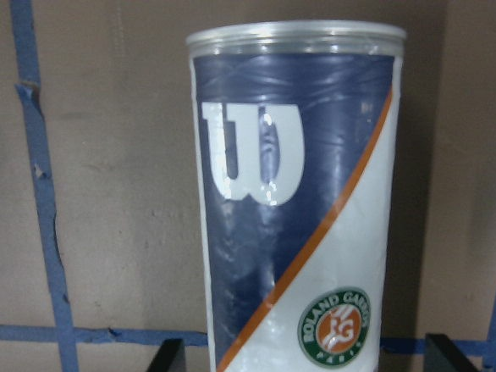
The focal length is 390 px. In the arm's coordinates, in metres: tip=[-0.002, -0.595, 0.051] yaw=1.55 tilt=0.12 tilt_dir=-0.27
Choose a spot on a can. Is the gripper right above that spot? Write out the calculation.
Can: pixel (296, 97)
Where the gripper would land: (302, 347)
Gap right in the picture ≈ -0.003 m
Gap up in the picture ≈ 0.098 m
Picture right, in the arm's axes = (cos(yaw), sin(yaw)) = (cos(1.55), sin(1.55)) = (0.021, 1.000)
Picture up, in the arm's axes = (-sin(yaw), cos(yaw)) = (-1.000, 0.021)
Move = gap right * picture right + gap up * picture up = -0.003 * (0.021, 1.000) + 0.098 * (-1.000, 0.021) = (-0.098, -0.001) m
Goal = tip + move = (-0.002, -0.595) + (-0.098, -0.001) = (-0.100, -0.596) m
Distance to move = sqrt((-0.098)^2 + (-0.001)^2) = 0.098 m
Lined up (within 0.02 m)? 0.098 >= 0.02, so no
